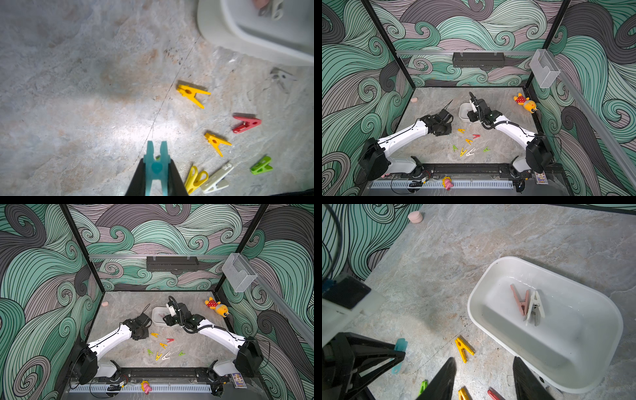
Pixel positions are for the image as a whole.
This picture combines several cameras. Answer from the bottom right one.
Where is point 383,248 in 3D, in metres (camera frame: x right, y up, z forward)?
(-0.438, 0.216, 0.489)

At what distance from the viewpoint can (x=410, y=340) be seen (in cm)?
31.1

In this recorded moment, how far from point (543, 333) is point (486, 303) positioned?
146 millimetres

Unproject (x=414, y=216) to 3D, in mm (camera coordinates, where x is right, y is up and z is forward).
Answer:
(-280, 330, 463)

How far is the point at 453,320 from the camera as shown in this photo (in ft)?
0.99

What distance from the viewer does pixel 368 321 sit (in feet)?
1.21

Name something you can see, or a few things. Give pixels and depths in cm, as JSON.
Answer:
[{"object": "pink clothespin", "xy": [520, 300], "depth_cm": 27.6}, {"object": "white storage box", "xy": [474, 292], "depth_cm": 24.4}]

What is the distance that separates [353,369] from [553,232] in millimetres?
489

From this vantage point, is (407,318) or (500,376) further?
(407,318)

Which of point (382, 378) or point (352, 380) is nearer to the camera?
point (352, 380)

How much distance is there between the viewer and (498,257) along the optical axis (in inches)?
13.08

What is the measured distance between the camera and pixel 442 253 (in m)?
0.39

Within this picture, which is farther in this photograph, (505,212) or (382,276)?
(382,276)

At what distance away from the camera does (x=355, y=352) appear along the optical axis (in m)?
0.14

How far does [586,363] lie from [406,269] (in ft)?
1.77

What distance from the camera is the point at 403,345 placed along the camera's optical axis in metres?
0.20

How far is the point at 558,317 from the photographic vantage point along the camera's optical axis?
0.806 feet

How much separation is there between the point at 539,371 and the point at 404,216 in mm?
725
